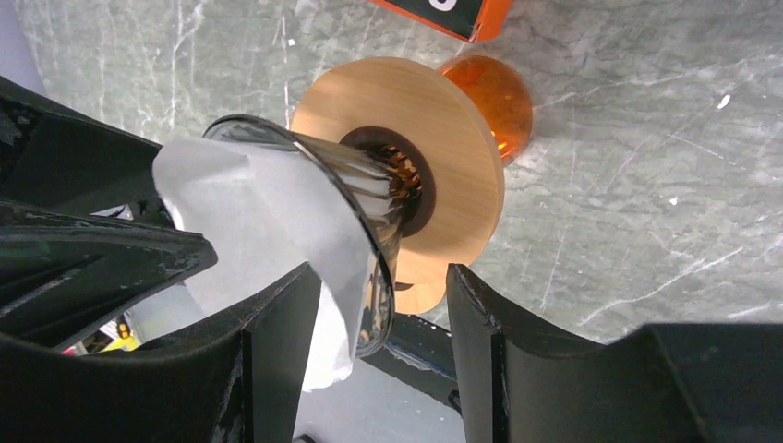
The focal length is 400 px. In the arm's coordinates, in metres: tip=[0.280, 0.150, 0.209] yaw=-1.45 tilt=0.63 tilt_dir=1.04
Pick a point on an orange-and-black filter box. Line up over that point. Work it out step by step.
Orange-and-black filter box: pixel (468, 18)
Where the gripper would land: (383, 269)
Offset right in the picture ≈ -0.030 m, after correcting for the viewing angle (in raw pixels, the point is right of the landing spot)
Offset up in the picture ≈ 0.078 m
Picture right, in the arm's axes = (cos(yaw), sin(yaw)) = (cos(-1.45), sin(-1.45)) = (0.121, -0.993)
Picture up, in the arm's axes = (-sin(yaw), cos(yaw)) = (0.993, 0.121)
Move = offset right · picture right + offset up · picture up = -0.030 · (0.121, -0.993) + 0.078 · (0.993, 0.121) = (0.074, 0.039) m
Target = tip + move = (0.280, 0.150) + (0.074, 0.039) = (0.354, 0.189) m
Distance to move = √(0.074² + 0.039²) = 0.084 m
Lined up to begin with (within 0.02 m)? 0.084 ≥ 0.02, so no
